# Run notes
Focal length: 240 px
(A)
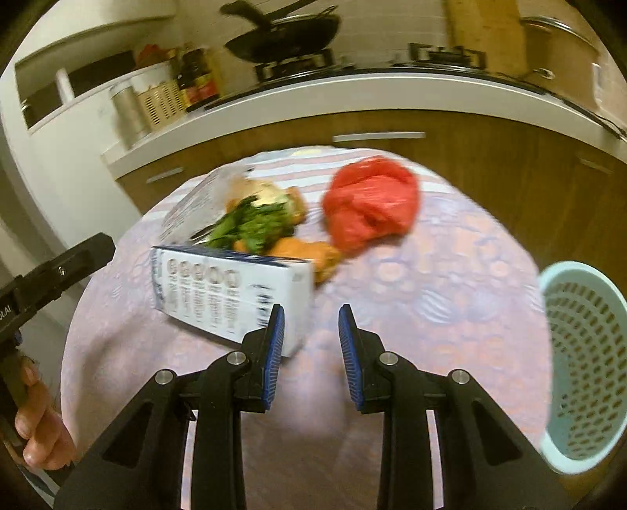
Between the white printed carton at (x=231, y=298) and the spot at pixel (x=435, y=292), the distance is 138 millimeters.
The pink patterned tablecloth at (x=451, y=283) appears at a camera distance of 158 millimeters.
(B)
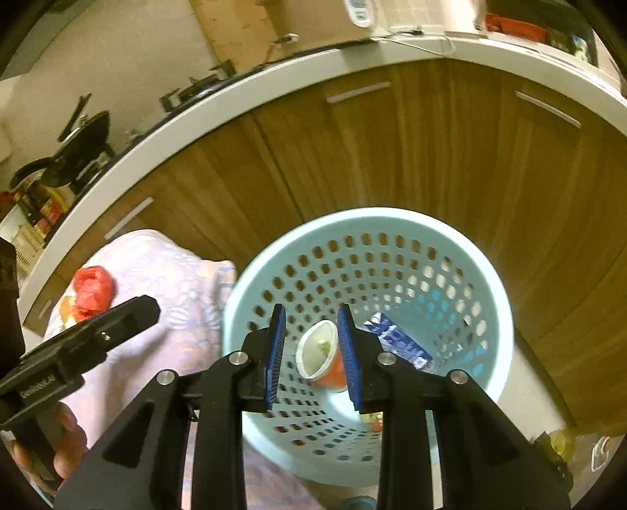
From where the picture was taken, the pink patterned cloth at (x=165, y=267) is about 235 millimeters away.
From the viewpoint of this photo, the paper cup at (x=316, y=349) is 319 millimeters away.
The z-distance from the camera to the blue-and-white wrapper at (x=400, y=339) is 333 millimeters.
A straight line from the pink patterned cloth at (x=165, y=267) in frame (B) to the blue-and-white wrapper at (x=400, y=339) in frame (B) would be 334 millimeters long.
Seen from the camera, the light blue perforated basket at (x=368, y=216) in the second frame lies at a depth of 261 millimeters.
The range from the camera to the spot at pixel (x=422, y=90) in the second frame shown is 401 millimeters.
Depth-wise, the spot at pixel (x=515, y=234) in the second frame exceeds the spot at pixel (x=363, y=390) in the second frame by 375 millimeters.
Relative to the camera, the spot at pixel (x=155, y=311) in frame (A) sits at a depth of 205 millimeters.
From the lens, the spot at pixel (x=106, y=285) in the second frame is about 214 millimeters away.
